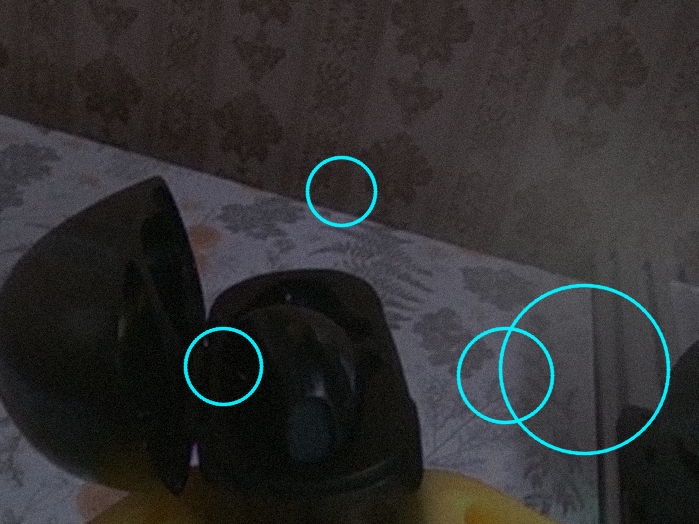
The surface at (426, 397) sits 561mm from the camera.
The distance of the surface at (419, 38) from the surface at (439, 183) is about 133mm.
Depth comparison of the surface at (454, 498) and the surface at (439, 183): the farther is the surface at (439, 183).
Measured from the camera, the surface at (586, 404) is 587mm away.
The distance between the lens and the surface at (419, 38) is 702mm.
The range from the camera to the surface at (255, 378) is 78mm.
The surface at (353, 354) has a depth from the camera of 90mm.
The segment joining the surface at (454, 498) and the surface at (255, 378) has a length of 23mm.
